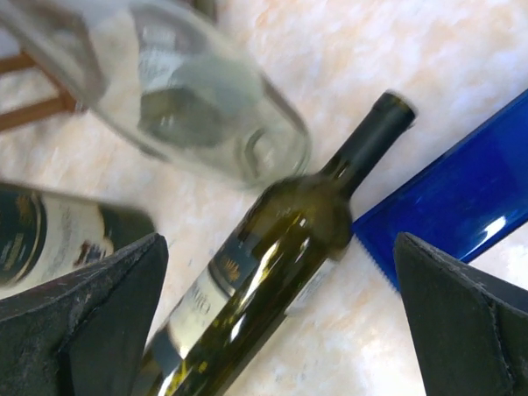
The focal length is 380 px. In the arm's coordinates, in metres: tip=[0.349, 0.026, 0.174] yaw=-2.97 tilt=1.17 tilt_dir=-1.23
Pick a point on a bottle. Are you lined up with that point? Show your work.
Bottle: pixel (276, 258)
Where the gripper would land if lowered vertically: (362, 264)
Error right in the image ≈ -0.042 m
Error up in the image ≈ 0.001 m
Image right, in the arm's axes = (cos(yaw), sin(yaw)) = (cos(-2.97), sin(-2.97)) = (-0.985, -0.171)
Image up, in the arm's axes = (-sin(yaw), cos(yaw)) = (0.171, -0.985)
Move = error right · image right + error up · image up = -0.042 · (-0.985, -0.171) + 0.001 · (0.171, -0.985) = (0.042, 0.006) m
Target = tip + move = (0.349, 0.026) + (0.042, 0.006) = (0.391, 0.032) m
Length of the move = √(0.042² + 0.006²) = 0.042 m
Lined up (within 0.02 m)? 0.042 ≥ 0.02, so no
